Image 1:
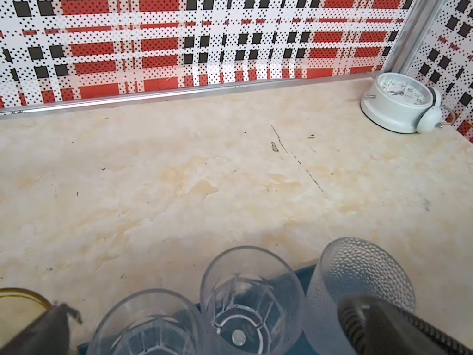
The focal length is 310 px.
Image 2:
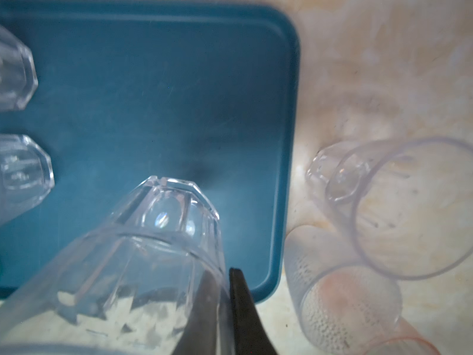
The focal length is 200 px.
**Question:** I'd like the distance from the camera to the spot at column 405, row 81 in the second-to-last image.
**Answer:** about 61.1 cm

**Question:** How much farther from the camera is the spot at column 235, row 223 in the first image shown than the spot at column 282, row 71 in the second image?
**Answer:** 22.9 cm

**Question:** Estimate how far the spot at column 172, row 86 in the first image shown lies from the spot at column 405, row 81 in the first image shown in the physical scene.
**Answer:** about 45.5 cm

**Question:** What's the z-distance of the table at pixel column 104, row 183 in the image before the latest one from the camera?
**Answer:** about 41.4 cm

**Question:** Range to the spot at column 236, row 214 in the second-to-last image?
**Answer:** about 42.3 cm

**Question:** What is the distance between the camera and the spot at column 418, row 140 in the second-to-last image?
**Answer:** about 58.6 cm

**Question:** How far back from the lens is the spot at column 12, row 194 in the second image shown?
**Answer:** about 15.4 cm

